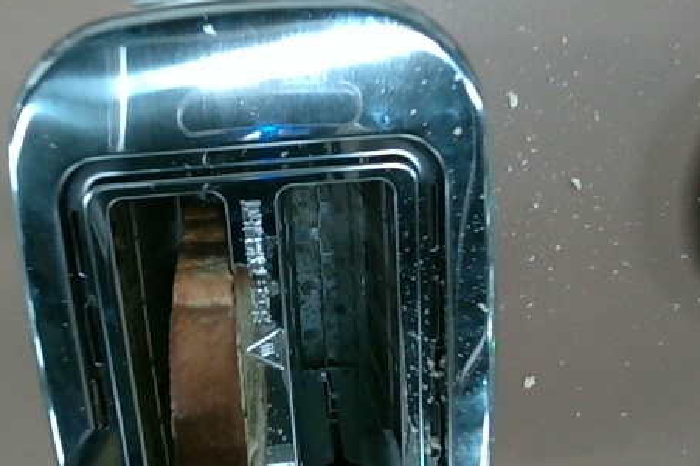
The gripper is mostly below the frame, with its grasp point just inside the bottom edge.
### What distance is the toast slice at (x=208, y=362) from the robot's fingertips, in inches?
1.2 in

